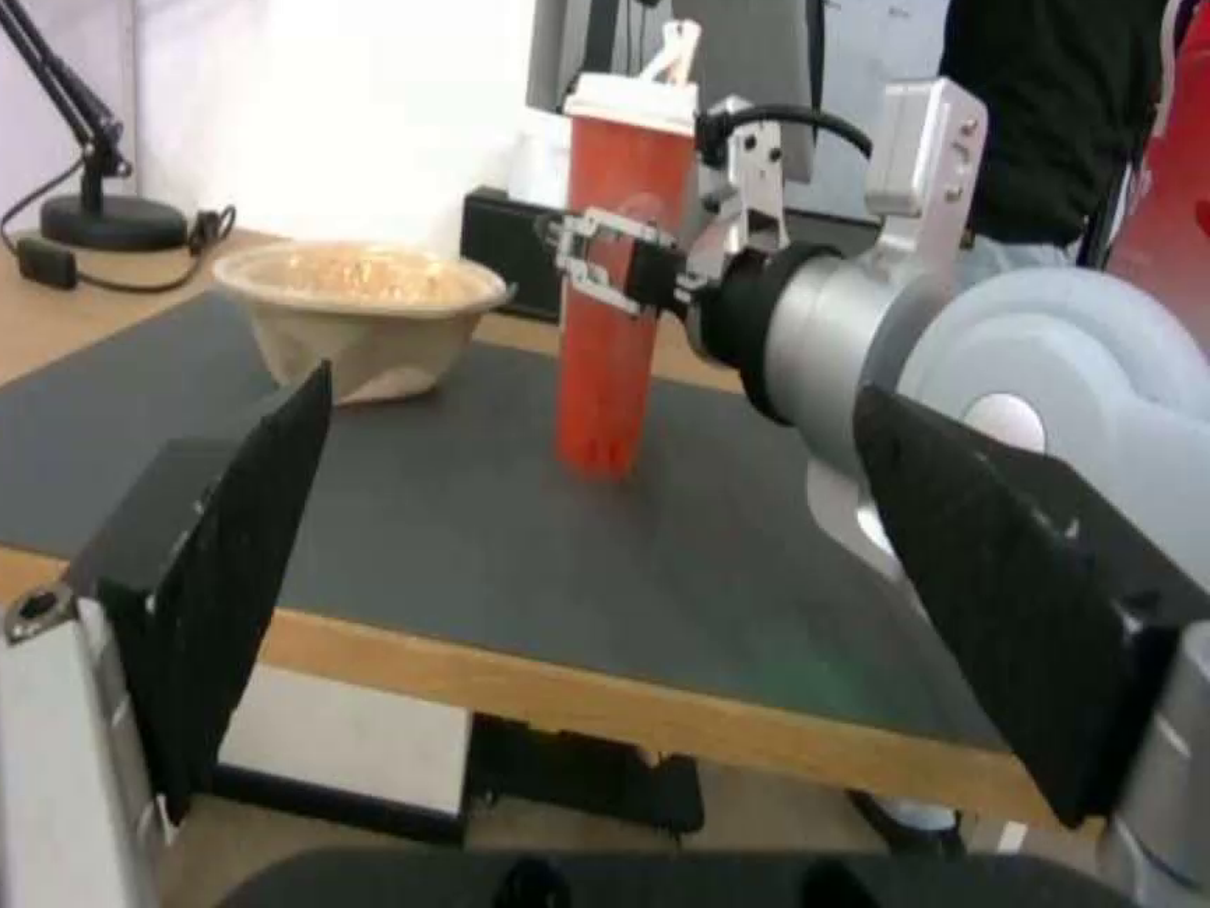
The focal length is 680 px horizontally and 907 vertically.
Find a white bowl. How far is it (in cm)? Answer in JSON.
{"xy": [387, 312], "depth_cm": 44.1}
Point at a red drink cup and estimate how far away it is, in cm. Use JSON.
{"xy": [630, 123], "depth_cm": 38.9}
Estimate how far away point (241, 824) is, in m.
1.174
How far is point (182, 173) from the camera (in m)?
0.959
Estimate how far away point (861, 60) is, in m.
2.888
